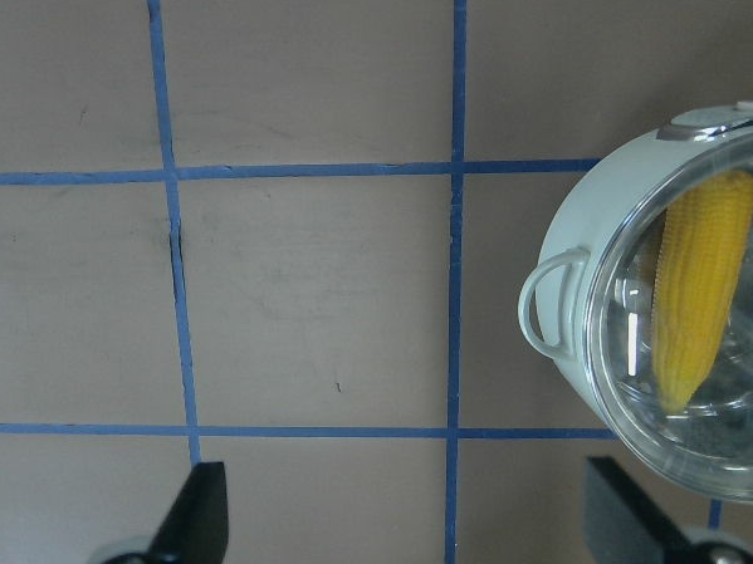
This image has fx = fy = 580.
**The corn - up or down from the gripper axis in the wrist image?**
up

**Where does the corn sit laterally compared with the fingertips (m)? Number only. Count right as positive.**
+0.222

**How far does the arm still need to advance before the fingertips are even with the corn (m)? Number only.**
0.232

